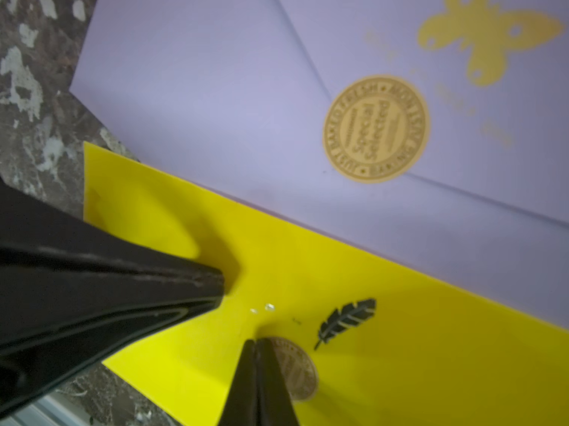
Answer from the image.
In the real world, how wide is the round seal sticker seen at (377, 118)?
Answer:
approximately 0.027 m
